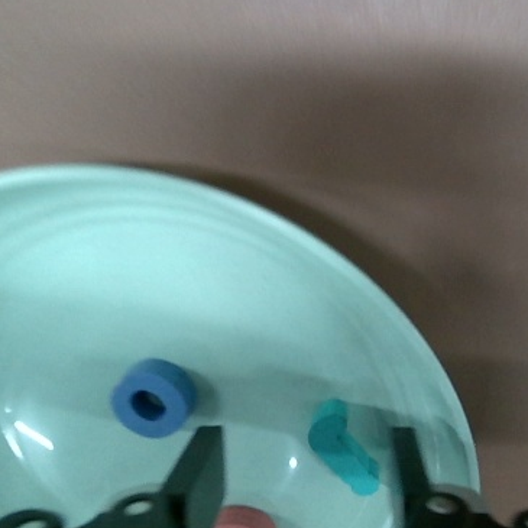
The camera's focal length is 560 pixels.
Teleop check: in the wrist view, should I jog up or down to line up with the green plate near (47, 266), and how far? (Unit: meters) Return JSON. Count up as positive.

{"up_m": 0.056}

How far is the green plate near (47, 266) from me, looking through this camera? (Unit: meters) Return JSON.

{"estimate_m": 0.161}

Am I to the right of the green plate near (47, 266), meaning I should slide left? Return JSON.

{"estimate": true}

